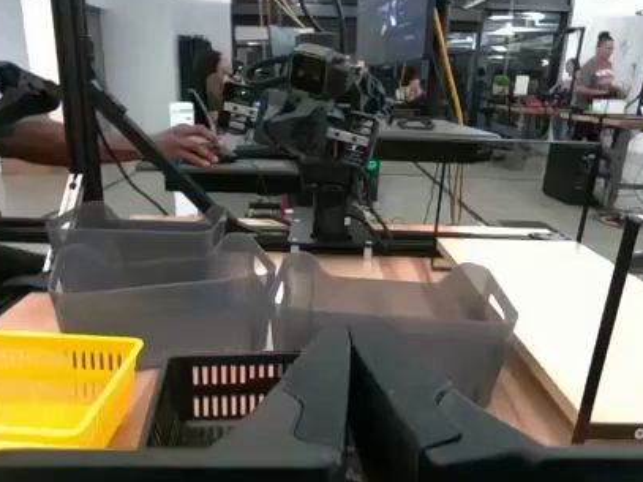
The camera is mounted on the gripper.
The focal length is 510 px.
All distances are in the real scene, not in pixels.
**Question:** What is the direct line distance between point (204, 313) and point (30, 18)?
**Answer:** Approximately 4310 mm

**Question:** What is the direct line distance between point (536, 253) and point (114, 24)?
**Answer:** Approximately 4603 mm

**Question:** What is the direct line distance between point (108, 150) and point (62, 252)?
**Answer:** Approximately 275 mm

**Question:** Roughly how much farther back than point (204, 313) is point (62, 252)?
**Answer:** Approximately 77 mm

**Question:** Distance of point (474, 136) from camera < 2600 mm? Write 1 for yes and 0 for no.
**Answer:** 1

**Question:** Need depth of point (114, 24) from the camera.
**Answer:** Approximately 4342 mm

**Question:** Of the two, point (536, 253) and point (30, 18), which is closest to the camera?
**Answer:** Point (536, 253)

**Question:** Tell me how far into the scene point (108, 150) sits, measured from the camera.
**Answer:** Approximately 751 mm

